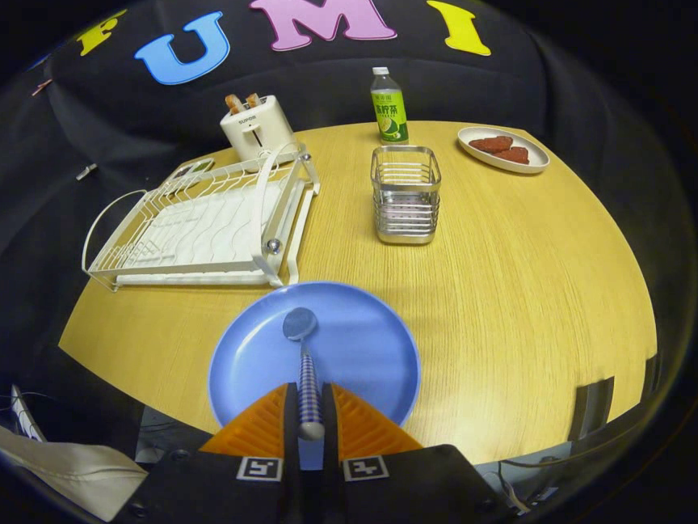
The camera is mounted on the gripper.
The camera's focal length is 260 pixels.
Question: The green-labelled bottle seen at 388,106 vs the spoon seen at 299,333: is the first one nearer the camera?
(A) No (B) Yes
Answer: (A) No

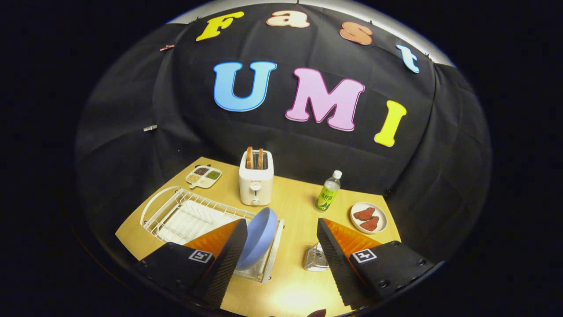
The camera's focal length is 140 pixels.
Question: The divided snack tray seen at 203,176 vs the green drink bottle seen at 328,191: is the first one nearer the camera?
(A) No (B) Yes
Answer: (A) No

